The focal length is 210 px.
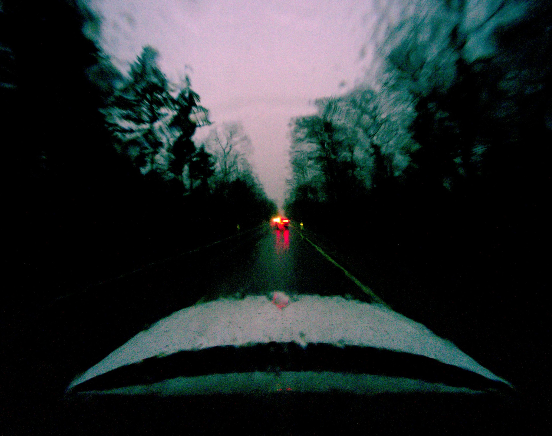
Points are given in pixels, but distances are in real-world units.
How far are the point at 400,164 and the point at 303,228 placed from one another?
1443 cm

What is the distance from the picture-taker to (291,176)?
116 ft

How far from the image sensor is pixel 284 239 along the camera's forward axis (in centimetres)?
2936

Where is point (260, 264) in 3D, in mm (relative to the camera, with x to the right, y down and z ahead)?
(-666, 1604, 7024)

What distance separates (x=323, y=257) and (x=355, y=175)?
18.1 metres

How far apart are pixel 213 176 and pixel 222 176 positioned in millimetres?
10802

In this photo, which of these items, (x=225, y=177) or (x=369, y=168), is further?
(x=225, y=177)

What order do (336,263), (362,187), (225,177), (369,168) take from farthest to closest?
(225,177) > (362,187) > (369,168) > (336,263)

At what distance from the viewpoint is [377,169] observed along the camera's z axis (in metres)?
19.7

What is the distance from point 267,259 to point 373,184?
16.1m

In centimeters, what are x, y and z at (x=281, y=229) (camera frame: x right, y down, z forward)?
(19, 185, 2962)

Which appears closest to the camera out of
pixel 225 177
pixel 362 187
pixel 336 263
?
pixel 336 263

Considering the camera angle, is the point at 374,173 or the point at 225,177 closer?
the point at 374,173

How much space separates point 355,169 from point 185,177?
20.0m

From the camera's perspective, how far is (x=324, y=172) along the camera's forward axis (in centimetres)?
3529

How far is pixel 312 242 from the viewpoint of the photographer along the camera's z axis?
1239 cm

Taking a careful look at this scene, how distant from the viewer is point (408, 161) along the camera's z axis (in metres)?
13.6

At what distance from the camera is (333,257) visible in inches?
315

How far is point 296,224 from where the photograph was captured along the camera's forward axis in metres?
27.1

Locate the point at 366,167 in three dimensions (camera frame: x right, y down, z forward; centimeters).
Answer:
(813, -458, 1942)

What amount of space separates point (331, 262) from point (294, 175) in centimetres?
2920

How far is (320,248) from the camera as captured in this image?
10026 mm

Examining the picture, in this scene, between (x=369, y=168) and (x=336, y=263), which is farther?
(x=369, y=168)
